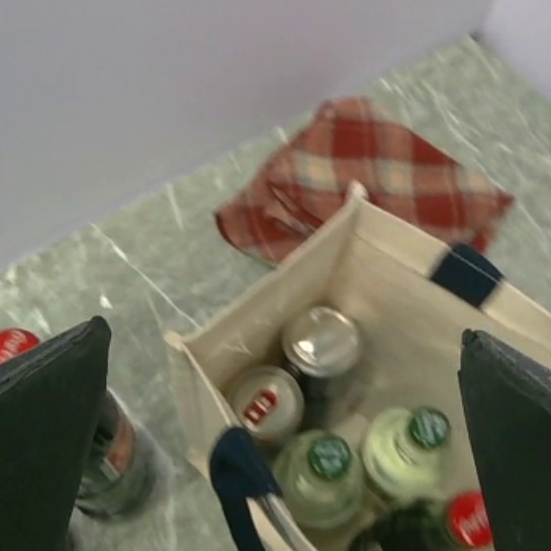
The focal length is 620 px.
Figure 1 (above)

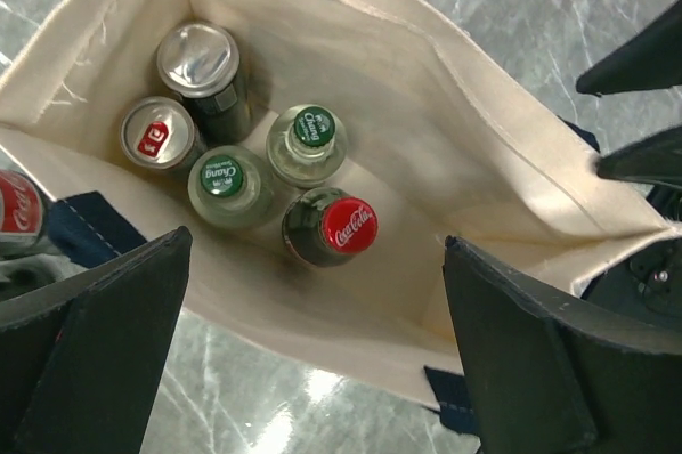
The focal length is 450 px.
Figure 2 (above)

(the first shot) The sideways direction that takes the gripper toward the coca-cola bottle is right.
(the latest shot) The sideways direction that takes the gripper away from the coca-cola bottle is right.
